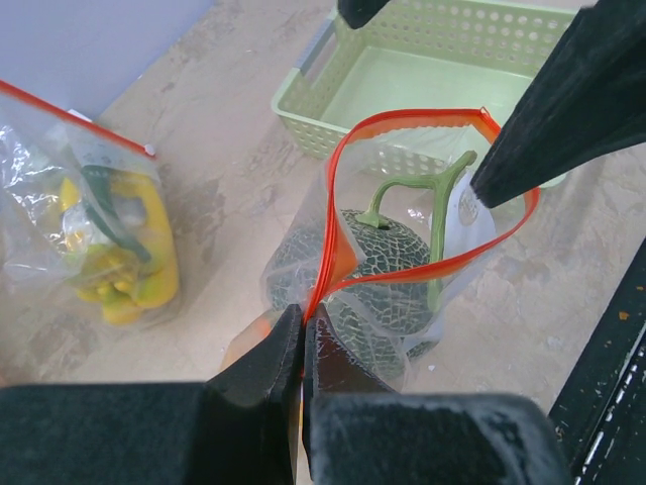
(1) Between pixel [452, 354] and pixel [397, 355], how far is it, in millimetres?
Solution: roughly 188 mm
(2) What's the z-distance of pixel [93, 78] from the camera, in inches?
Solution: roughly 23.0 in
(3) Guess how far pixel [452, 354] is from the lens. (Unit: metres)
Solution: roughly 0.361 m
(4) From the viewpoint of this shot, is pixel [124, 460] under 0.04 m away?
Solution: yes
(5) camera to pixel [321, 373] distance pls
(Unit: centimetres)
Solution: roughly 8.2 cm
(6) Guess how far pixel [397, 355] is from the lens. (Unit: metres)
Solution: roughly 0.197 m
